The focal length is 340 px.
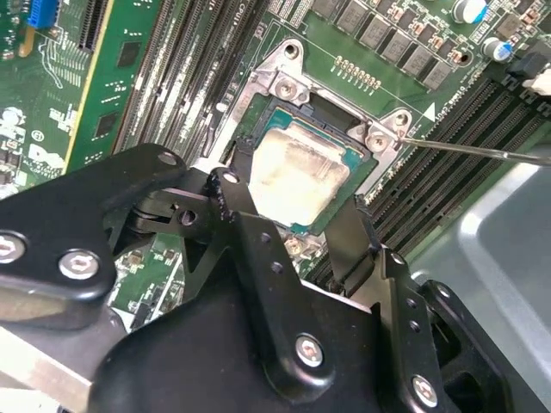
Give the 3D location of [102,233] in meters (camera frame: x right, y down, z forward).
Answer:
(-0.034, 0.006, 0.068)

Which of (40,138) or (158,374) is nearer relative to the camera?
(158,374)

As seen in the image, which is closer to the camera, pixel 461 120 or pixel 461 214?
pixel 461 120

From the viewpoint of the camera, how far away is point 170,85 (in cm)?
14.0

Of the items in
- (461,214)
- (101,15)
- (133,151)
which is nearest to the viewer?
(133,151)

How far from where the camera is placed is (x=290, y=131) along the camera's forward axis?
146 millimetres

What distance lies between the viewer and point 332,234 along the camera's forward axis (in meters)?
0.147

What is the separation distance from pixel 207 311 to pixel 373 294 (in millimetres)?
55

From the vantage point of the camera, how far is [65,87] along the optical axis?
0.142m

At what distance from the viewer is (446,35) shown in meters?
0.130

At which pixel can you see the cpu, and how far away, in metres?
(297, 168), 0.154 metres

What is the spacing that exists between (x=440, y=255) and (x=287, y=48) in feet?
0.429

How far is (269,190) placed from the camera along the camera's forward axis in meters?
0.160

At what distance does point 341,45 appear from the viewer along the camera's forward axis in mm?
132

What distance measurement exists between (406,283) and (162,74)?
12.1 cm

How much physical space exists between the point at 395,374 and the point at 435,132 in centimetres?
11.8

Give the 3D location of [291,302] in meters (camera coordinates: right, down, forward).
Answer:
(0.004, 0.020, 0.071)

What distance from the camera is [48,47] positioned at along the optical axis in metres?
0.134
